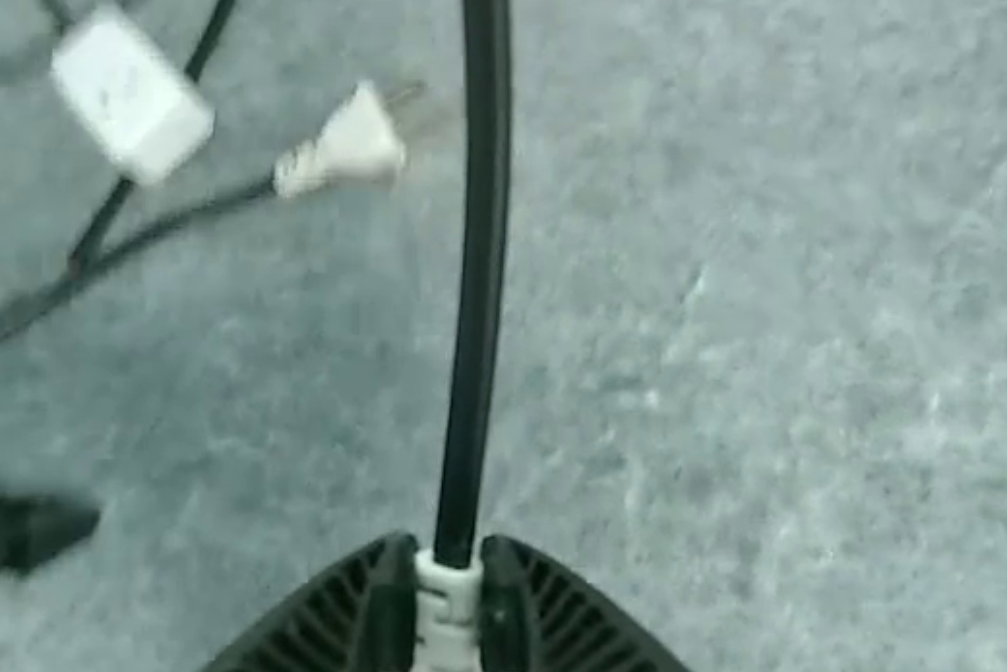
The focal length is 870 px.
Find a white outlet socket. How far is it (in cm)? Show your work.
Location: (130, 97)
Edges: (70, 34), (185, 159)
Size in the image = √((185 − 70)² + (159 − 34)²) = 170 px
True size ≈ 5.1 cm
Distance = focal length × true size / size in the image = 870 × 5.1 / 170 = 26.1 cm
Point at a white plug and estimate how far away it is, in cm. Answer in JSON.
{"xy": [359, 146], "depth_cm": 25.4}
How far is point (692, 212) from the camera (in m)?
0.24
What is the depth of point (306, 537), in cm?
24.0
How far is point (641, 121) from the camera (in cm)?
24.8
